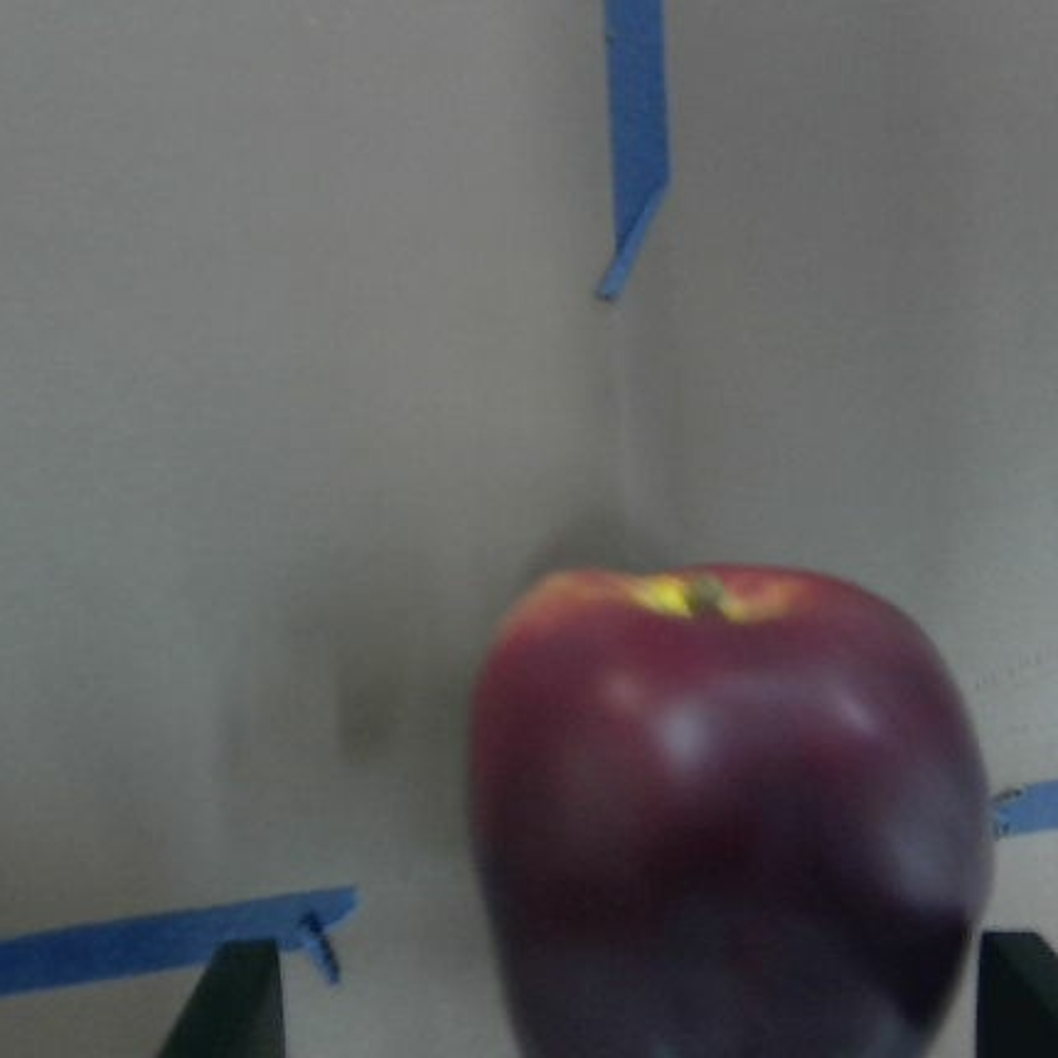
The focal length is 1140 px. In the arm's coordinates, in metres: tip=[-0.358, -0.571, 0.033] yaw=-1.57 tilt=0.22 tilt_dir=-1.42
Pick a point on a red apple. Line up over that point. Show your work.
Red apple: at (731, 815)
Spot straight below the gripper: (602, 930)
Error right in the picture ~ 0.019 m
Error up in the picture ~ 0.017 m
Picture right, in the arm's axes = (cos(yaw), sin(yaw)) = (cos(-1.57), sin(-1.57)) = (0.001, -1.000)
Picture up, in the arm's axes = (-sin(yaw), cos(yaw)) = (1.000, 0.001)
Move = error right * picture right + error up * picture up = 0.019 * (0.001, -1.000) + 0.017 * (1.000, 0.001) = (0.017, -0.019) m
Goal = tip + move = (-0.358, -0.571) + (0.017, -0.019) = (-0.341, -0.590) m
Distance to move = sqrt(0.017**2 + (-0.019)**2) = 0.025 m
Lined up already (within 0.02 m)? 0.025 >= 0.02, so no
